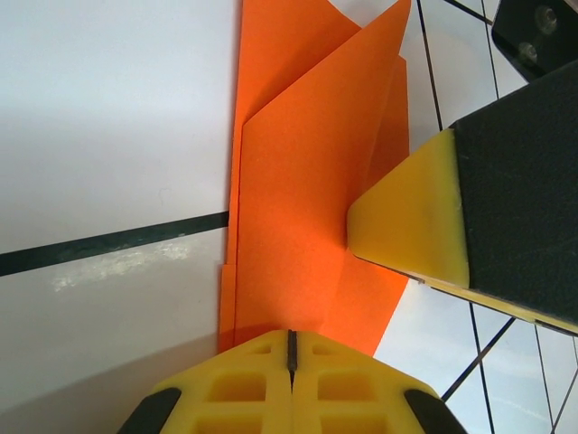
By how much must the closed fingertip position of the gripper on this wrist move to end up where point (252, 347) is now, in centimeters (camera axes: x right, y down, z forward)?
(-0.9, -0.5, -1.3)

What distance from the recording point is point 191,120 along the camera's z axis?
91mm

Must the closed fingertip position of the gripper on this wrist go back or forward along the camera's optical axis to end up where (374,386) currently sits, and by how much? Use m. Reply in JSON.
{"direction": "back", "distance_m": 0.027}

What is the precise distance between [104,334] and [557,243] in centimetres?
9.1

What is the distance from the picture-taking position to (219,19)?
99mm

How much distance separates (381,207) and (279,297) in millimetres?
38

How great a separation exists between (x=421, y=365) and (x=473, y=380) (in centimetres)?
5.4

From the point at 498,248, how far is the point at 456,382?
0.129 meters

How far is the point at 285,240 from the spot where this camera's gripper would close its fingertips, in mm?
30

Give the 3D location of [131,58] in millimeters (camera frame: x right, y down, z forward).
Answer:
(-36, -37, 82)

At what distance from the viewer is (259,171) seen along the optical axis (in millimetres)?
100

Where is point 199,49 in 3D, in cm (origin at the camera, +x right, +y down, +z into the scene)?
(-2.3, -4.5, 9.4)

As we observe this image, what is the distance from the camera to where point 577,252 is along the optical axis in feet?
0.214

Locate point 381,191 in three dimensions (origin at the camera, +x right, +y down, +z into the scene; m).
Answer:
(0.026, -0.008, 0.099)

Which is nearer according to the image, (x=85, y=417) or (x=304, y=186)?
(x=85, y=417)

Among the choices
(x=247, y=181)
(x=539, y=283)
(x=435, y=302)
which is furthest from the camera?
(x=435, y=302)

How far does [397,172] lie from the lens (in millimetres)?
93

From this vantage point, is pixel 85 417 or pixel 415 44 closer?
pixel 85 417

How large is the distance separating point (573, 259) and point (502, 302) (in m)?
0.015

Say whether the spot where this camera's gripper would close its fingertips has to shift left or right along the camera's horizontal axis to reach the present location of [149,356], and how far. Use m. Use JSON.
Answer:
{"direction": "left", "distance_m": 0.032}

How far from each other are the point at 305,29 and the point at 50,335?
11.5 cm

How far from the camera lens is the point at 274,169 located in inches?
4.05

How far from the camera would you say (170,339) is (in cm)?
8.2

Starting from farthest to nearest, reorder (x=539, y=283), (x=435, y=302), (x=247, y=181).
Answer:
(x=435, y=302) > (x=247, y=181) > (x=539, y=283)

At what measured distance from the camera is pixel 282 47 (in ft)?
0.372

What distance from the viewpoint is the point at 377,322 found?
0.132 meters

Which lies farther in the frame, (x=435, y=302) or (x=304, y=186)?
(x=435, y=302)
